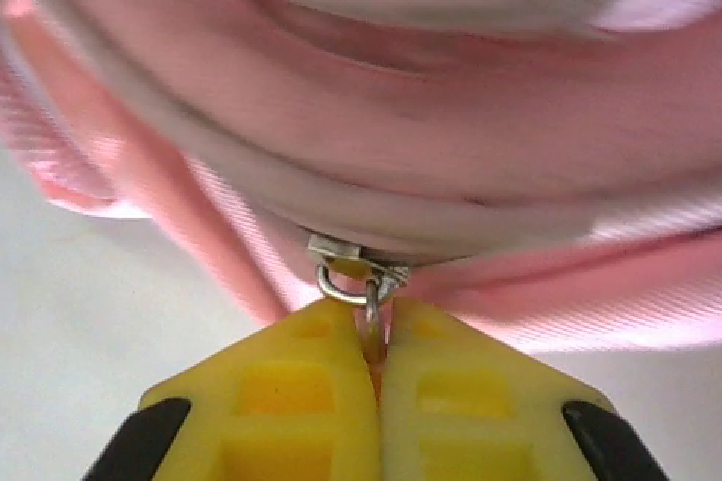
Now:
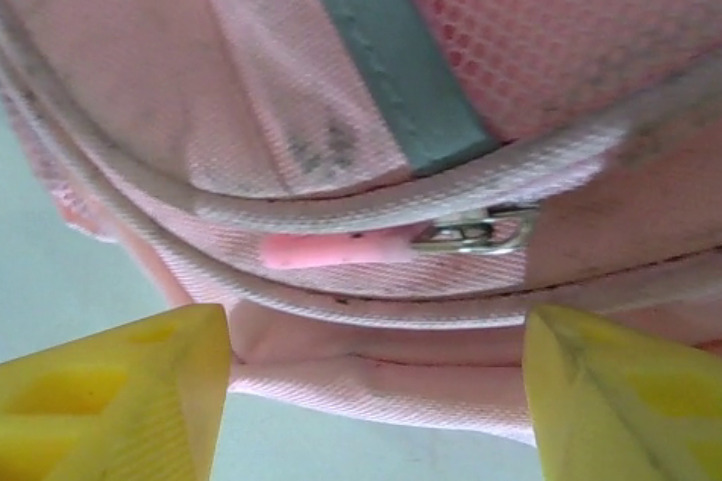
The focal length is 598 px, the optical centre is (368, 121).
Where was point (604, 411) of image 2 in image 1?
on the gripper
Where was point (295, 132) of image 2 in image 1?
moved
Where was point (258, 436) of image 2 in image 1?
hidden
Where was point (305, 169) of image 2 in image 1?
moved
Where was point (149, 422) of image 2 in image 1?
on the gripper
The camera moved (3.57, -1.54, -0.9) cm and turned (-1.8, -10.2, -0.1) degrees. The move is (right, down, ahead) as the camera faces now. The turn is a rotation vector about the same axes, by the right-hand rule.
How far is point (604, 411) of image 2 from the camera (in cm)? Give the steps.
Same point in image 1: it moves with the camera, so can't triangulate
Depth by eye: about 6.3 cm
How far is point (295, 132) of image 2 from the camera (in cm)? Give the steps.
Same point in image 1: it moved, so can't triangulate
Depth by eye: about 8.4 cm
